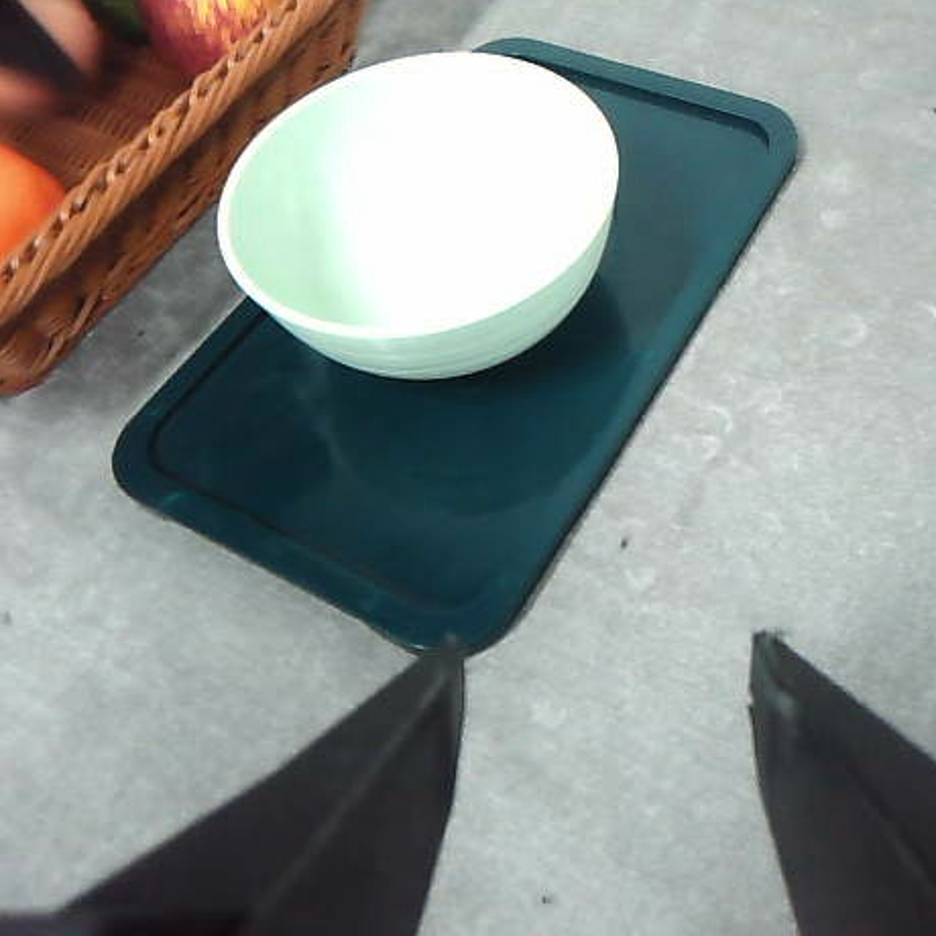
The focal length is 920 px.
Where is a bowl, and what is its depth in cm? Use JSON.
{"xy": [416, 214], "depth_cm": 35.1}
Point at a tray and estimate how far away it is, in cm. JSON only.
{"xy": [420, 503], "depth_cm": 31.0}
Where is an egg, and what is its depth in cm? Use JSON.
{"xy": [1, 90], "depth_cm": 35.5}
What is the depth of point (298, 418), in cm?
33.3
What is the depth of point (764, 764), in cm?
11.3
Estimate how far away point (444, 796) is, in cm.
11.1
